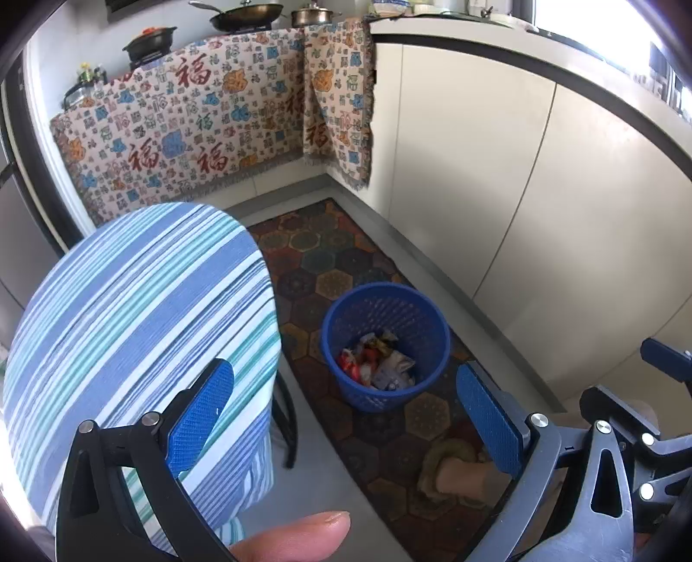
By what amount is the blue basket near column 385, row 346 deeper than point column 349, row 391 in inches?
6.8in
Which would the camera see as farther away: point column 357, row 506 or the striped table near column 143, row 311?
Point column 357, row 506
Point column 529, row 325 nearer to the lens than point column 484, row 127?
No
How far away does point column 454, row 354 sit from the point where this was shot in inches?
28.1in
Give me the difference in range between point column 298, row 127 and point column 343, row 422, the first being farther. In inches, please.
12.6in
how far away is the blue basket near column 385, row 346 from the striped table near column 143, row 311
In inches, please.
21.6in
